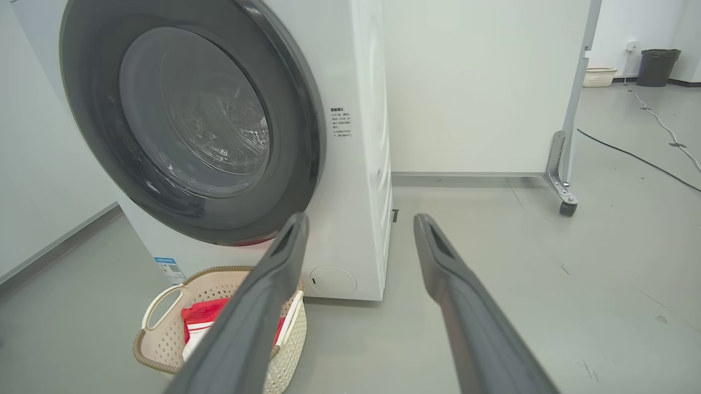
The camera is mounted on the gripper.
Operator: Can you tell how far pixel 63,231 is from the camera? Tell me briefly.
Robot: In this image, the depth of pixel 63,231 is roughly 38 inches.
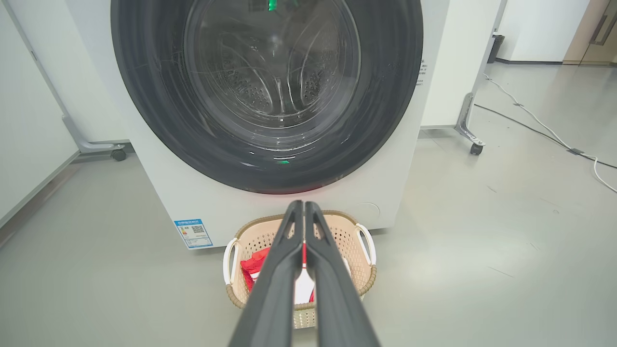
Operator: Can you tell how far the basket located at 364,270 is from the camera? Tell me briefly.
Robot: In this image, the depth of the basket located at 364,270 is roughly 19 inches.
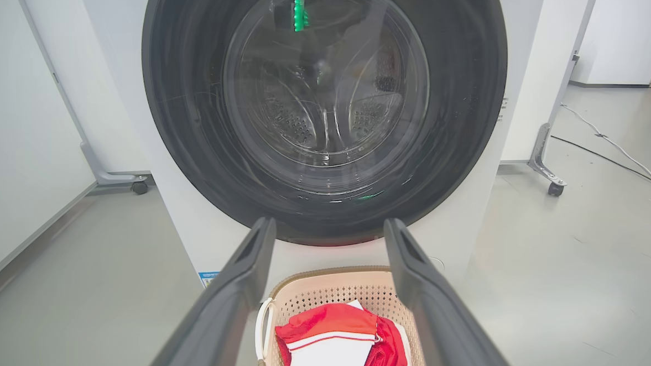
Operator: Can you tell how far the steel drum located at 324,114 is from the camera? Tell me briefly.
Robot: In this image, the depth of the steel drum located at 324,114 is roughly 18 inches.
